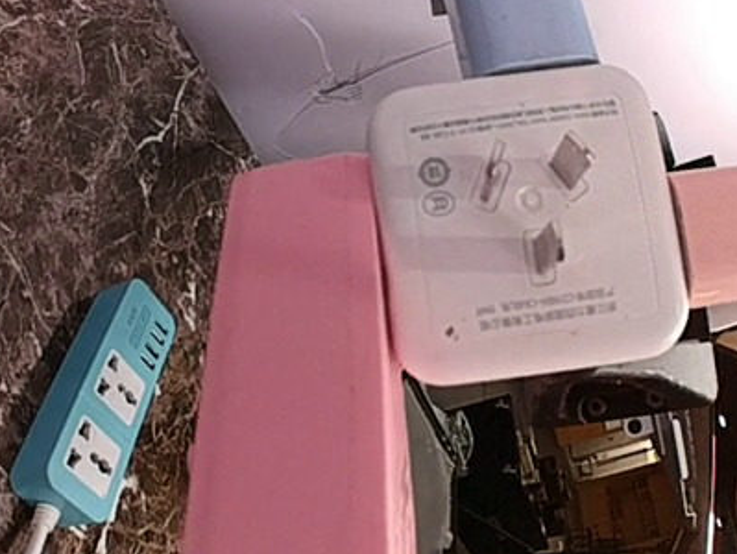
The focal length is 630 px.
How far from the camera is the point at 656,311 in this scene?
4.24 inches

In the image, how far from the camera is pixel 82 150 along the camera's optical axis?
16.20 inches

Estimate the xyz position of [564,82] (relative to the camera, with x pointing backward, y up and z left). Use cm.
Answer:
(-11.2, 3.6, -3.7)

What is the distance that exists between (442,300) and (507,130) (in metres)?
0.033

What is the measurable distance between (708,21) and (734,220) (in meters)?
0.700

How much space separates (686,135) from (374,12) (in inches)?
16.84

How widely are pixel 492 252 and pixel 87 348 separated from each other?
0.949ft

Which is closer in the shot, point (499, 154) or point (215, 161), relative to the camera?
point (499, 154)

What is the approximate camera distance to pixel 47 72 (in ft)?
1.291

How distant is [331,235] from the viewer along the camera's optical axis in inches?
4.64

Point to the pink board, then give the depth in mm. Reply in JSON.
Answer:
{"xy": [294, 457], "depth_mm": 92}

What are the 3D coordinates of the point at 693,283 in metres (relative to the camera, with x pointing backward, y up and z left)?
(-0.110, -0.001, -0.062)

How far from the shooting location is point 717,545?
14.267 feet

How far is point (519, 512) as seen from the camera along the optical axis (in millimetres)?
3581

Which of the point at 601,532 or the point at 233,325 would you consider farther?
the point at 601,532

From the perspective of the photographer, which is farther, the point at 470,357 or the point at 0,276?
the point at 0,276

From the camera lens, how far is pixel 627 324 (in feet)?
0.354

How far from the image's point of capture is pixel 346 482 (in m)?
0.090
